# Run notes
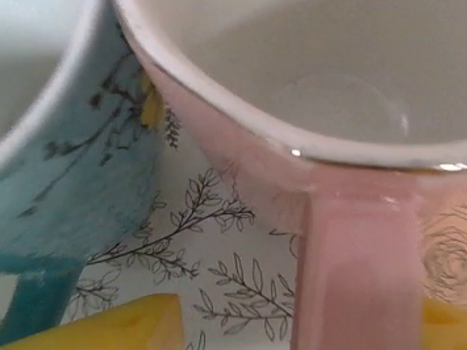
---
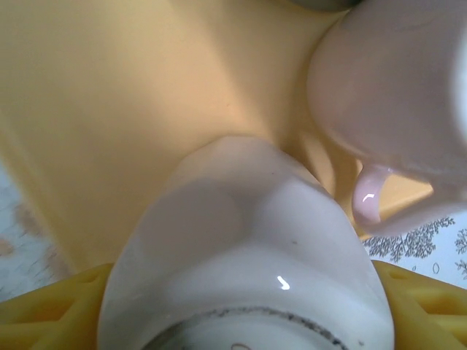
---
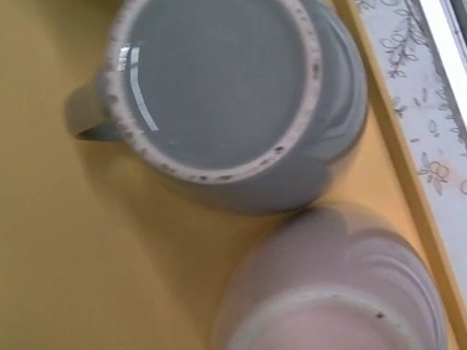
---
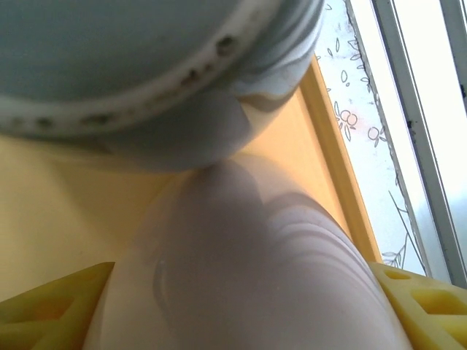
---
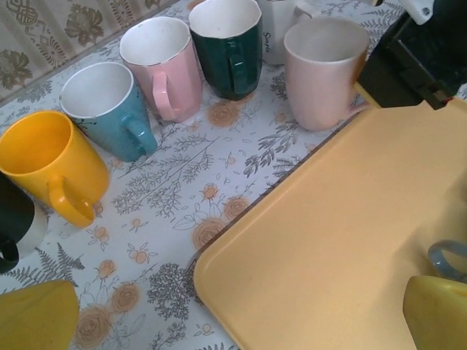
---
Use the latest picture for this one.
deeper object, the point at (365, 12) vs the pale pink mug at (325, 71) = point at (365, 12)
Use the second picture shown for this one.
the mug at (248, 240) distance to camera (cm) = 6
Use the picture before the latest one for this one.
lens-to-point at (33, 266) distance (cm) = 14
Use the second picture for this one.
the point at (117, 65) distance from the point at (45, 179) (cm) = 9
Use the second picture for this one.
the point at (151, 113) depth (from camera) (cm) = 17
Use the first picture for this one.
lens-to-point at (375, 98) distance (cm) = 16
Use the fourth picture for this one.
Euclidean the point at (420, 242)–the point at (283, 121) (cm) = 10
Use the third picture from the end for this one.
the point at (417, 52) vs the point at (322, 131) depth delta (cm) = 8
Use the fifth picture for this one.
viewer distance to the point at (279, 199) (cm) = 36
